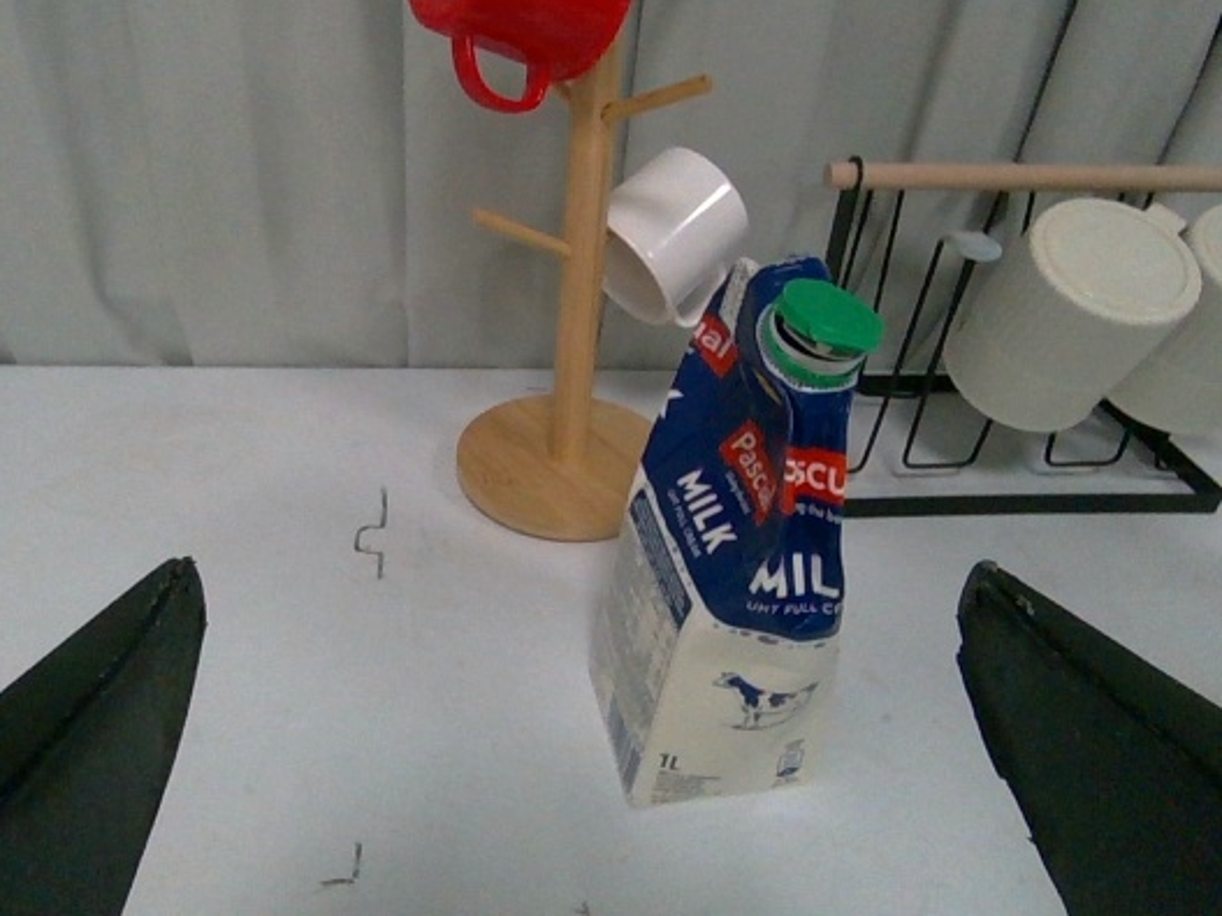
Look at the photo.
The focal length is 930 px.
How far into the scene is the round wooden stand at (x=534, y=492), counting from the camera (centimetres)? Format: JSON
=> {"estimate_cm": 50.8}
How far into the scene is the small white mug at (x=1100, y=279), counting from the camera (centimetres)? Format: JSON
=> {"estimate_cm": 41.7}
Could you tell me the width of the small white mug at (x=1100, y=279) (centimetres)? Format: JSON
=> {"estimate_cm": 7.7}
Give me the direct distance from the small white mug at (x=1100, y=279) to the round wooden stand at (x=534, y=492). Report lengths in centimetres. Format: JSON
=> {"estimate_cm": 28.9}
